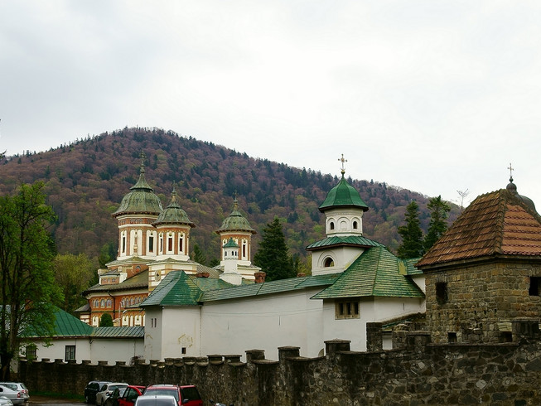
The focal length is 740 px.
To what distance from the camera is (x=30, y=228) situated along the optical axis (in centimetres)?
3917

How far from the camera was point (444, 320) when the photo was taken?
2236 centimetres

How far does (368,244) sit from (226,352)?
35.5 feet

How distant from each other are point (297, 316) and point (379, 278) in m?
6.65

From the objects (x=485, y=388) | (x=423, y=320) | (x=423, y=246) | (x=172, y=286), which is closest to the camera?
(x=485, y=388)

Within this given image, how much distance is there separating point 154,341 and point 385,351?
29864 millimetres

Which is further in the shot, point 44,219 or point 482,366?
point 44,219

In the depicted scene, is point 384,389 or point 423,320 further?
point 423,320

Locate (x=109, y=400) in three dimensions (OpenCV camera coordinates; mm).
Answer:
(-5905, 7266, 27484)

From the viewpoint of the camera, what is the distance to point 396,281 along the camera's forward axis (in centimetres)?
3455

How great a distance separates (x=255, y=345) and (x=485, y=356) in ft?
83.0

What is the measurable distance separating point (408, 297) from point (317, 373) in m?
14.9

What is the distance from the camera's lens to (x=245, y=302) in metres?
43.2

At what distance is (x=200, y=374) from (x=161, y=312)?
62.7ft

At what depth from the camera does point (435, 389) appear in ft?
59.0

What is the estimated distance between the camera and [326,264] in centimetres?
4170

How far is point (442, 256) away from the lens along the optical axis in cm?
2289

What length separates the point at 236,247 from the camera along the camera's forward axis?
262ft

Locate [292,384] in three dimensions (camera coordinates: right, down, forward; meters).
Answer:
(0.62, 5.03, 20.60)

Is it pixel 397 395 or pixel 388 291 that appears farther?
pixel 388 291

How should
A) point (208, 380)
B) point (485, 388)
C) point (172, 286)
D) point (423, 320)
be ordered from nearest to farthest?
point (485, 388)
point (208, 380)
point (423, 320)
point (172, 286)

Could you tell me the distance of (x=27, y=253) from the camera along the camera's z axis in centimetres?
3886

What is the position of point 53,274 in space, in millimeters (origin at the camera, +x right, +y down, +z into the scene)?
(-11950, 3948, 41277)
